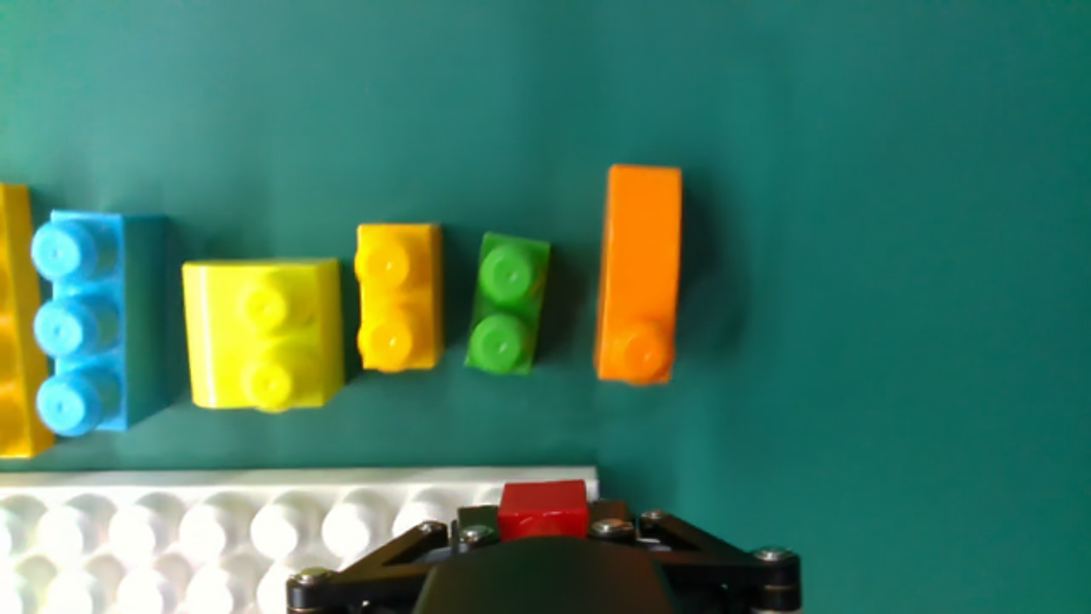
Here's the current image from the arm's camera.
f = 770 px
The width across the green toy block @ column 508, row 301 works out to 30 mm.
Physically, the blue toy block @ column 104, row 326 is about 95 mm in length.
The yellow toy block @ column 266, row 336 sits 326 mm from the camera.
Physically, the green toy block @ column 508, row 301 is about 59 mm in length.
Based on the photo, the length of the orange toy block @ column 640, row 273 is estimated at 97 mm.
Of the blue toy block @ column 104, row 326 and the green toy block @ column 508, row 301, the blue toy block is taller.
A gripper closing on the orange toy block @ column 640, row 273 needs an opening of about 34 mm.
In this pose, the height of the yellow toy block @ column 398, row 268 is 59 mm.
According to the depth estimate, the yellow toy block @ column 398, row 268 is 313 mm from the camera.
